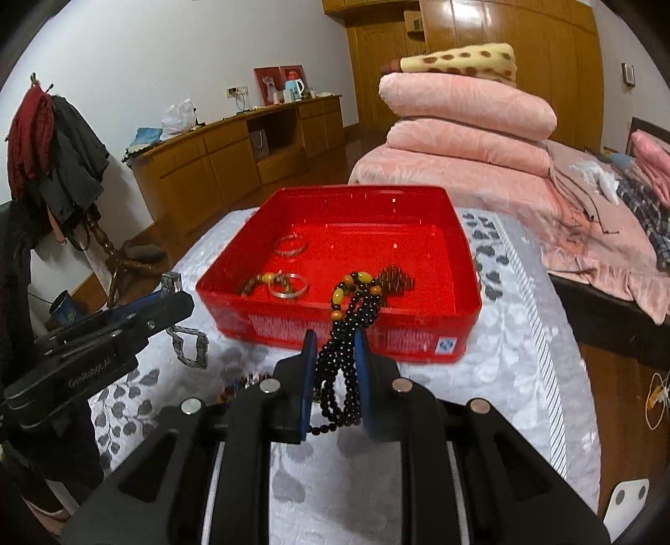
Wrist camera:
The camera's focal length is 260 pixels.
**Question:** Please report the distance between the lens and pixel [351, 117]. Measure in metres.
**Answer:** 3.37 m

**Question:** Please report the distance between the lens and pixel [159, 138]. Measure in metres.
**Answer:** 1.24 m

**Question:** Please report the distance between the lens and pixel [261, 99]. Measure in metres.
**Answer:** 2.01 m

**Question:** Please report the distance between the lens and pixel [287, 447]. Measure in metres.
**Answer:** 0.16 m

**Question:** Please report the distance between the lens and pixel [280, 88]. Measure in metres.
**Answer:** 2.14 m

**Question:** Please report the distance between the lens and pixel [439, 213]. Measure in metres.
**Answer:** 0.34 m

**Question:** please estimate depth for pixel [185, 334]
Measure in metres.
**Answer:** 0.26 m

